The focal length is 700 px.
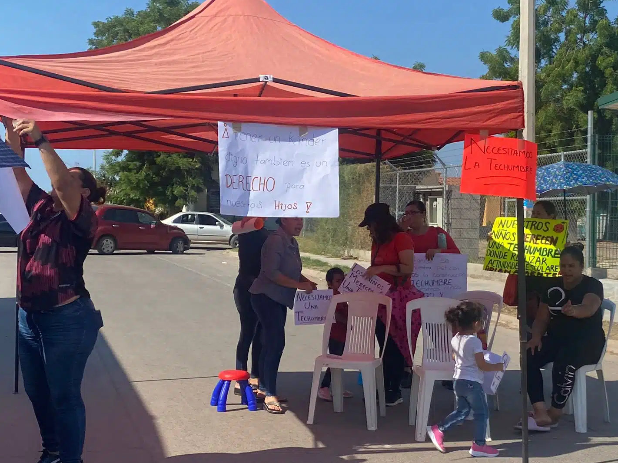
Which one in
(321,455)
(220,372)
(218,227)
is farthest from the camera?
(218,227)

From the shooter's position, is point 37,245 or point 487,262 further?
point 487,262

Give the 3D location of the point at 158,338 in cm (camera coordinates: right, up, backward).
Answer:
(-198, -141, -923)

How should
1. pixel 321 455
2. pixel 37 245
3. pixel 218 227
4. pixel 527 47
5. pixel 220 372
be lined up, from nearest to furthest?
pixel 37 245, pixel 321 455, pixel 220 372, pixel 527 47, pixel 218 227

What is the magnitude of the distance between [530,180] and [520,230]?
1.12 ft

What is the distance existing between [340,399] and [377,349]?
1.79 feet

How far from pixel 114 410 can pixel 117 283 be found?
9683mm

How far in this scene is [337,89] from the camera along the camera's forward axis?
537 cm

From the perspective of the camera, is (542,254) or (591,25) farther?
(591,25)

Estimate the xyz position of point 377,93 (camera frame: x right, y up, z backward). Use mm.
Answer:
(513, 1040, -5271)

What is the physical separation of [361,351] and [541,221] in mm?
1887

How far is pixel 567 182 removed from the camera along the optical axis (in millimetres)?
9281

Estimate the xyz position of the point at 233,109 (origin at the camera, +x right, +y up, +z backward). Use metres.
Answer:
(-0.50, 0.80, -4.60)

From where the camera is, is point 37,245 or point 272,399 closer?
point 37,245

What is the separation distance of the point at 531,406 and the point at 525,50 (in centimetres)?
592

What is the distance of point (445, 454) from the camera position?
499 centimetres

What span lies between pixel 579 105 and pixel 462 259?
894 inches

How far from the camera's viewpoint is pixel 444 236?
6.67 m

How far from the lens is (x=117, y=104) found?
4463 mm

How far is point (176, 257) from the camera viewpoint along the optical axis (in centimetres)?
2291

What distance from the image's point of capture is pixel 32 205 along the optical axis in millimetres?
4308

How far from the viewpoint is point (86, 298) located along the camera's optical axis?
4120 millimetres

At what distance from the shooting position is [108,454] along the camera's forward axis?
15.8 feet
